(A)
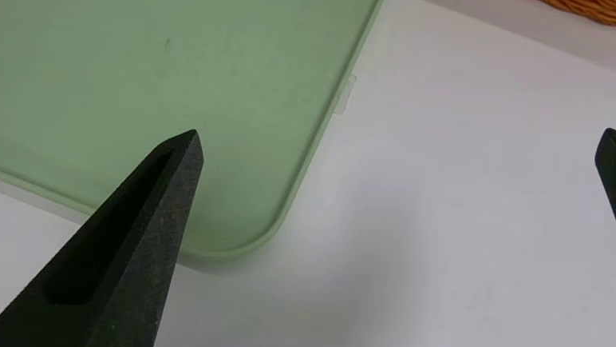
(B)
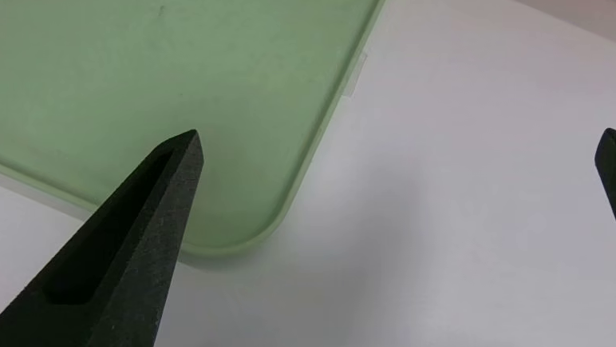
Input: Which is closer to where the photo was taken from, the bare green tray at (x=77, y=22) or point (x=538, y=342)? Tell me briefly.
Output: Point (x=538, y=342), it seems.
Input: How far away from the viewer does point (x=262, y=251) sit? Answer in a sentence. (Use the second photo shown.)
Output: The depth is 24.1 centimeters.
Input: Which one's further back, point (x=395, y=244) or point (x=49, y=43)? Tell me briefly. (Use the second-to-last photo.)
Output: Looks like point (x=49, y=43).
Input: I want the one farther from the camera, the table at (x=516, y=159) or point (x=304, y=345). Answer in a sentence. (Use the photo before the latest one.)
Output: I think the table at (x=516, y=159).
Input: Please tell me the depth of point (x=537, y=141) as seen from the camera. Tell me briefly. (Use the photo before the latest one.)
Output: 30.2 centimeters or so.
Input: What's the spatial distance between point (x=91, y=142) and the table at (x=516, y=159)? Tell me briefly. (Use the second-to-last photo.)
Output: Around 23.6 centimeters.
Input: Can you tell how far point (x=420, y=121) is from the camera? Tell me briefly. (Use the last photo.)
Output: Roughly 27.5 centimeters.
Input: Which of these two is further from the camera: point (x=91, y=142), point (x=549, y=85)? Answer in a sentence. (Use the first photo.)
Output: Point (x=549, y=85) is further.
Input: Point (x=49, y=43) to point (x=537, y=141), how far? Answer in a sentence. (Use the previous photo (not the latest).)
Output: It's about 29.1 centimeters.
